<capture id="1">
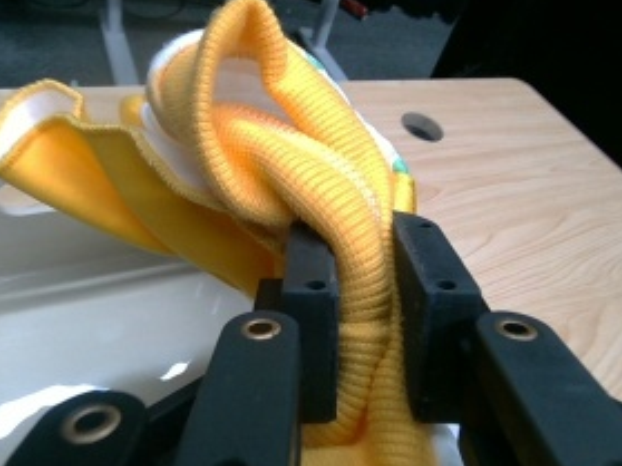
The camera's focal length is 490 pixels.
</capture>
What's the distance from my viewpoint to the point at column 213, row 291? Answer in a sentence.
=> I'd say 31.7 centimeters.
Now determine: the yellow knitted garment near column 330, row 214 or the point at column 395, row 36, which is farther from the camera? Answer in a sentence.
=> The point at column 395, row 36 is farther.
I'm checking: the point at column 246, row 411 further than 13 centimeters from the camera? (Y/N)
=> N.
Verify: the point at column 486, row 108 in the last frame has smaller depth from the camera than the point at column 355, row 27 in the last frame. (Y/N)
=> Y.
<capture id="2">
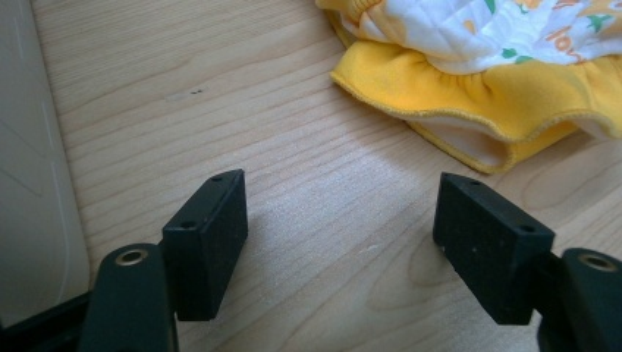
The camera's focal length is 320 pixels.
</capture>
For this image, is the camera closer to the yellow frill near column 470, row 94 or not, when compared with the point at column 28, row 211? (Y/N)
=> N.
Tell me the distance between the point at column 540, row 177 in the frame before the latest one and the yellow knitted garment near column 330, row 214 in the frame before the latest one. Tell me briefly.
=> 50.1 centimeters or so.
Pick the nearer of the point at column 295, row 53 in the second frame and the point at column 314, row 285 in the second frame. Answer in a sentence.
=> The point at column 314, row 285 in the second frame sits closer.
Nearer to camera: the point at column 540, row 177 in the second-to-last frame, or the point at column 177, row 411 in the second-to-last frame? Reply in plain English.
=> Closer: the point at column 177, row 411 in the second-to-last frame
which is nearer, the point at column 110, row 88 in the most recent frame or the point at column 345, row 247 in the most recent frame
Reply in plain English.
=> The point at column 345, row 247 in the most recent frame, I think.
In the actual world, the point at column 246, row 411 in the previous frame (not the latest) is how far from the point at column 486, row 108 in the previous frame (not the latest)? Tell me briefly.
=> Looks like 60.9 centimeters.
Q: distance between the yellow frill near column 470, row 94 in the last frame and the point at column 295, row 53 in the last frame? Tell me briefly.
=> roughly 7.9 centimeters
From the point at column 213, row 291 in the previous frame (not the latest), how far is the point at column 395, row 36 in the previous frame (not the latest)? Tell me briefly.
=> About 216.3 centimeters, straight-line.
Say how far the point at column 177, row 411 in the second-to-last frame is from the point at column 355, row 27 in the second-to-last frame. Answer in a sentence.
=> It comes to 228.8 centimeters.
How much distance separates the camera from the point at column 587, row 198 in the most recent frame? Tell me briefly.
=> Roughly 11.5 centimeters from the viewpoint.
